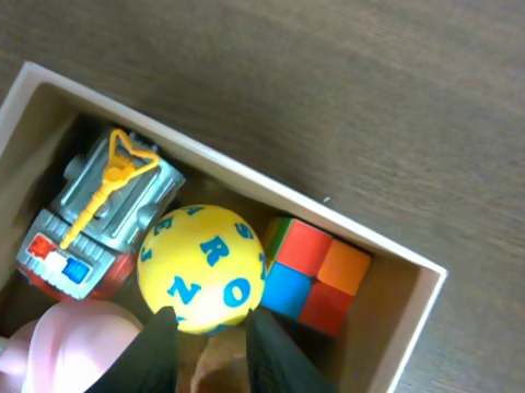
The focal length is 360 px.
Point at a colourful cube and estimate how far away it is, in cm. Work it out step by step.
Location: (326, 305)
Endpoints: (316, 328), (334, 289)
Apparent size = √((334 − 316)² + (328 − 289)²) = 43 px
Real size ≈ 2.4 cm
Distance = focal length × real size / apparent size = 360 × 2.4 / 43 = 20.1 cm
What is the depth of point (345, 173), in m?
0.25
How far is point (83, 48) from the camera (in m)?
0.24
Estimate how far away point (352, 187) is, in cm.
24.9
